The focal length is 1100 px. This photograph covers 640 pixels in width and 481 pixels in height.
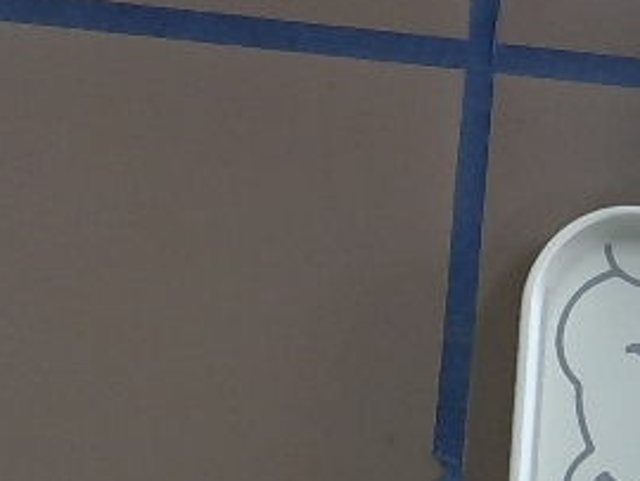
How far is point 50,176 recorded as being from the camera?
0.353m

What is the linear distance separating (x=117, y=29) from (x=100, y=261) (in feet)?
0.245

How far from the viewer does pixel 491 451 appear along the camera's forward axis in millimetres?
355

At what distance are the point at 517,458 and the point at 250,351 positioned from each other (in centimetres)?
9.2

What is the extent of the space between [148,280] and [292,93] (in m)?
0.077

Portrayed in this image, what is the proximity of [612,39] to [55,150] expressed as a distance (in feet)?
0.611

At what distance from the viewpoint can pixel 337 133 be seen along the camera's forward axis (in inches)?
14.27

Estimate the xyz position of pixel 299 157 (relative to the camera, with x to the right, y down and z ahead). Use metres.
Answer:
(-0.007, -0.027, 0.361)

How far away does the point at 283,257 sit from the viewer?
1.171 feet

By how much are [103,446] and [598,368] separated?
0.533 ft

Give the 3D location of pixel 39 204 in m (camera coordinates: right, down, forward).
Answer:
(-0.089, -0.011, 0.352)

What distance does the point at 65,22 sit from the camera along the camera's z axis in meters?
0.359

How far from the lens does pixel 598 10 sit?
373 mm

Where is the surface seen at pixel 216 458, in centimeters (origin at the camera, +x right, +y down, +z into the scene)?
(-3.3, 7.0, 34.9)

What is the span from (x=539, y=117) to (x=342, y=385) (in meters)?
0.110

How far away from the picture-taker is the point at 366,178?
36.2cm

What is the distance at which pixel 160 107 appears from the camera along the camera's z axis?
35.8 cm

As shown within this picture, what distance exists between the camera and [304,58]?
1.194 ft
